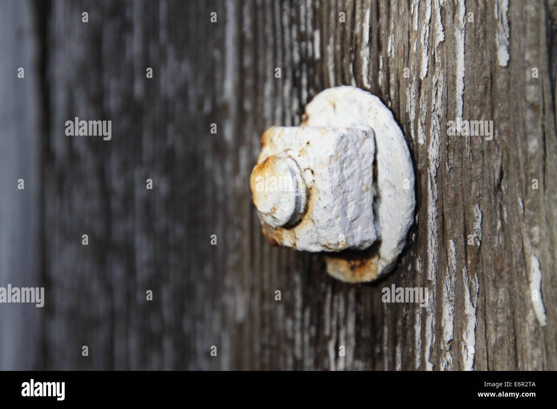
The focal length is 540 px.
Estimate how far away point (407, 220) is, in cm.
10.7
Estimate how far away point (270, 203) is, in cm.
10.5
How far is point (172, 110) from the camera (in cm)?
14.0
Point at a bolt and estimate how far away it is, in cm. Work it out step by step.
Position in the image: (278, 190)
Endpoints: (273, 155), (283, 225)
Apparent size = √((283 − 273)² + (225 − 155)²) = 71 px
True size ≈ 1.4 cm
Depth = focal length × true size / apparent size = 540 × 1.4 / 71 = 10.6 cm
